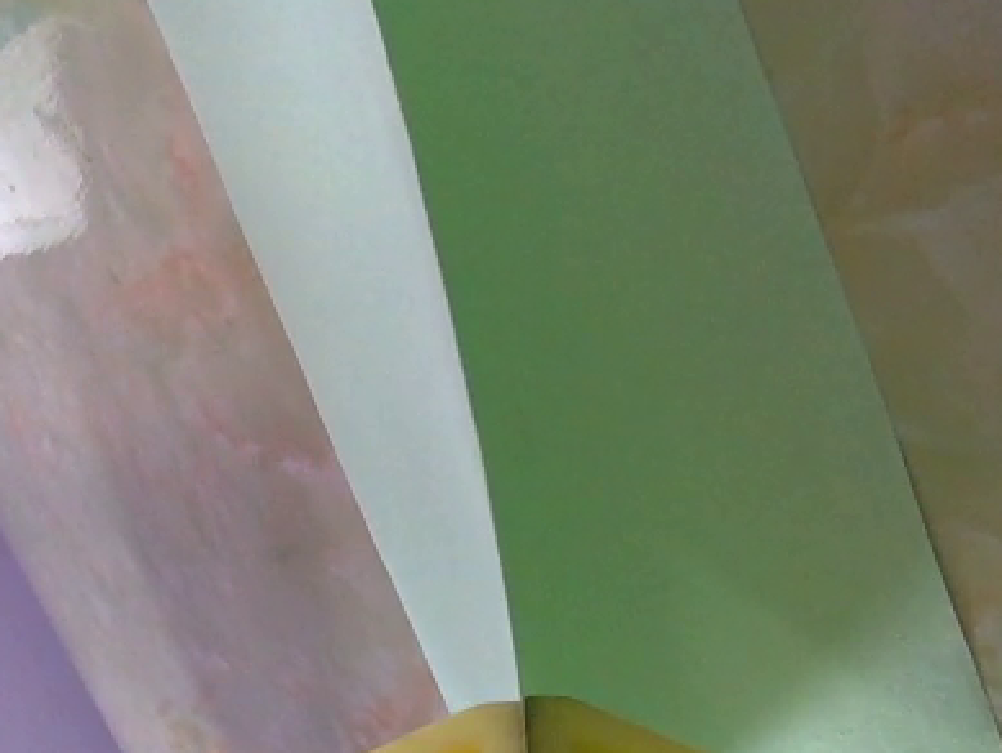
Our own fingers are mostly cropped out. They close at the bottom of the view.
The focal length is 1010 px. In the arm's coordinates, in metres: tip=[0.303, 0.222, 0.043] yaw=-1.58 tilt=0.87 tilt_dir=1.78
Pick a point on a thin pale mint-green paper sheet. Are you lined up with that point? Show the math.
Thin pale mint-green paper sheet: at (725, 578)
Where the gripper would land if lowered straight down: (722, 592)
Gap right in the picture ~ 0.000 m
Gap up in the picture ~ 0.002 m
Picture right, in the arm's axes = (cos(yaw), sin(yaw)) = (cos(-1.58), sin(-1.58)) = (-0.009, -1.000)
Picture up, in the arm's axes = (-sin(yaw), cos(yaw)) = (1.000, -0.009)
Move = gap right * picture right + gap up * picture up = 0.000 * (-0.009, -1.000) + 0.002 * (1.000, -0.009) = (0.002, 0.000) m
New position = tip + move = (0.303, 0.222) + (0.002, 0.000) = (0.305, 0.222) m
Length of the move = sqrt(0.002**2 + 0.000**2) = 0.002 m
Lined up (within 0.02 m)? 0.002 < 0.02, so yes
